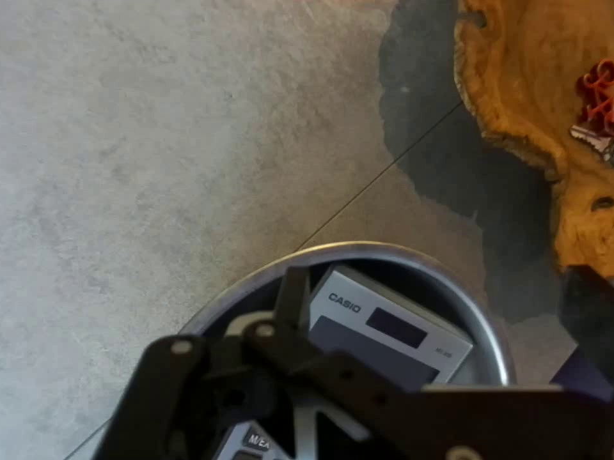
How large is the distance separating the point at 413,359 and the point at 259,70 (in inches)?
6.78

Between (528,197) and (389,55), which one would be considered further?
(528,197)

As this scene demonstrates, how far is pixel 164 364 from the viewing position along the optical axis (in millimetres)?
105

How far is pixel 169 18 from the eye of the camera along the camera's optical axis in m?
0.238

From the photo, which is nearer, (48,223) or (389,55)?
(48,223)

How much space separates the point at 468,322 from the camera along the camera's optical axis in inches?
9.43

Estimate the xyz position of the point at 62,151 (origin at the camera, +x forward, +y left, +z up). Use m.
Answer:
(0.226, 0.111, 0.036)

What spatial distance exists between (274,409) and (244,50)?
0.639 feet

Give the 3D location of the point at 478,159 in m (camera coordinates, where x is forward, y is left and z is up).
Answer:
(0.311, -0.117, 0.048)

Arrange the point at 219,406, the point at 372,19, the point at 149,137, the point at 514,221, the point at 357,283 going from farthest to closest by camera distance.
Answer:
the point at 514,221 > the point at 372,19 > the point at 149,137 > the point at 357,283 > the point at 219,406

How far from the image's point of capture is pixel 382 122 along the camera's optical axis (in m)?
0.284

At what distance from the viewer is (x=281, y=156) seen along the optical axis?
0.263 m

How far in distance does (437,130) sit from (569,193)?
108 mm

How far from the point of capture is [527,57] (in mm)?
306

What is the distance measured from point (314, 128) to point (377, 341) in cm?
12.4

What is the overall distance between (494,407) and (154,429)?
2.51 inches

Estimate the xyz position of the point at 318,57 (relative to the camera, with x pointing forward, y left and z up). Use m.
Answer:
(0.267, -0.007, 0.098)

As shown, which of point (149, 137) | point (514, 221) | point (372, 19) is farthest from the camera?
point (514, 221)

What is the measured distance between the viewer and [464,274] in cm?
31.3

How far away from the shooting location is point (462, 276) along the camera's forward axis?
0.312 m

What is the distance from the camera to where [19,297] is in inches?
8.85

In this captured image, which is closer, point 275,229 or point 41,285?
point 41,285

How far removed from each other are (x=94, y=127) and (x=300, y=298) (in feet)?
0.496
